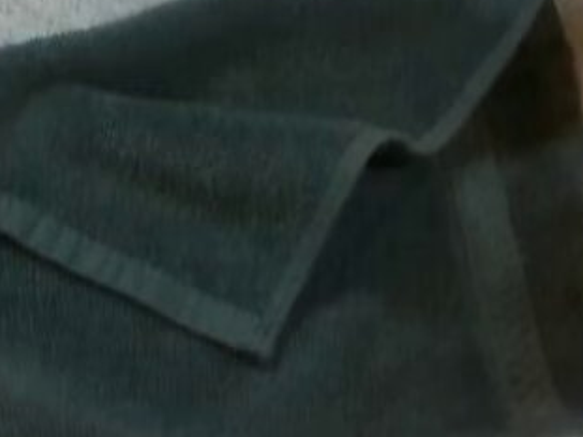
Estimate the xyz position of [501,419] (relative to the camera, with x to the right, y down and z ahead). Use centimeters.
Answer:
(7.2, 6.9, 39.0)

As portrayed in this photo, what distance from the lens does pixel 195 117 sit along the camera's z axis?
0.403 meters

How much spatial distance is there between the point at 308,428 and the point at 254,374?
0.025 m

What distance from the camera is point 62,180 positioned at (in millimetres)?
383

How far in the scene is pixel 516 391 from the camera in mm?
397

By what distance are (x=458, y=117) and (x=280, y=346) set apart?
0.384 feet

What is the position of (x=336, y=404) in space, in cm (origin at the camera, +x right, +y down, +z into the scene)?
(1.5, 6.2, 37.9)

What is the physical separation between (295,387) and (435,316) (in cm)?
6.0

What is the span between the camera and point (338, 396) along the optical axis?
14.96 inches

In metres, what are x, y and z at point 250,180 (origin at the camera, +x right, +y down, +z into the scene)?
(-0.014, -0.013, 0.398)

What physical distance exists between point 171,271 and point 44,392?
0.061 metres

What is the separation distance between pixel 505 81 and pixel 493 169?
38 mm

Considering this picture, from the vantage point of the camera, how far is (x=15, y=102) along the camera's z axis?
38.9 cm

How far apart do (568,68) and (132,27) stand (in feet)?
0.568

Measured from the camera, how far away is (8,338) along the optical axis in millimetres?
356

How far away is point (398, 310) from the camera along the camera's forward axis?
400 mm

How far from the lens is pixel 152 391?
36.3 centimetres

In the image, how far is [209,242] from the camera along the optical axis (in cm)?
39.0
